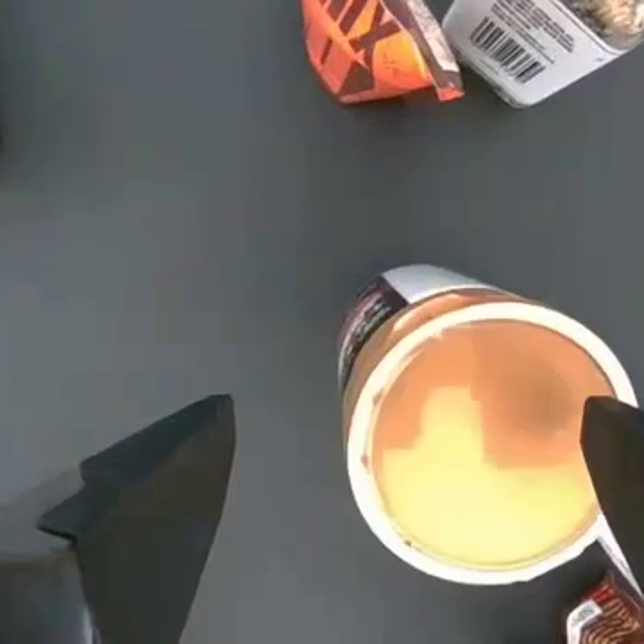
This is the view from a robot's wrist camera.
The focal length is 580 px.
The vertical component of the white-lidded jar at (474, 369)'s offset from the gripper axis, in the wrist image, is 1 centimetre up.
